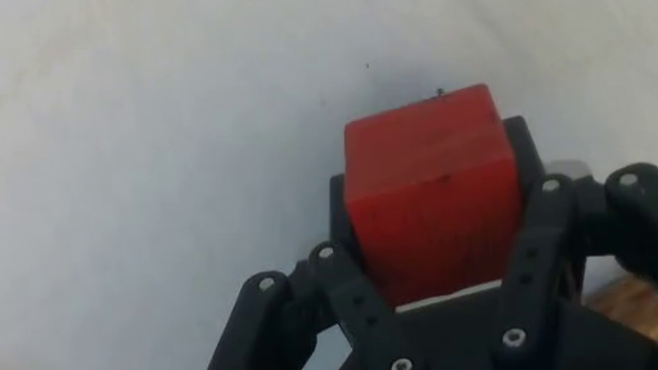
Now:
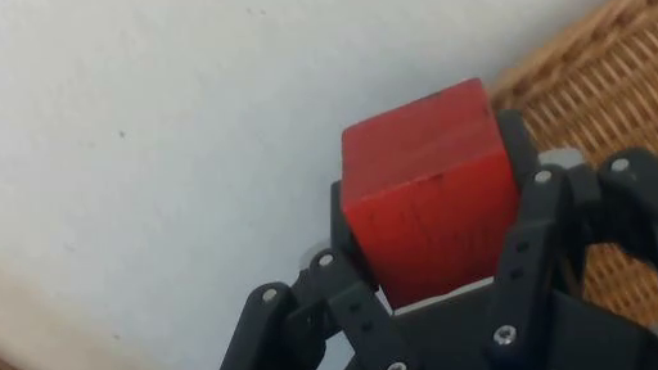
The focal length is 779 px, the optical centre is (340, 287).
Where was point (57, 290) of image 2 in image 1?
out of view
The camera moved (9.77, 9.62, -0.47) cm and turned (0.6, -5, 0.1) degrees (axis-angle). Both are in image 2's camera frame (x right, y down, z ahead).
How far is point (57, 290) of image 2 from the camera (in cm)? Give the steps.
In image 1: out of view, so can't triangulate
Depth ≈ 47.2 cm
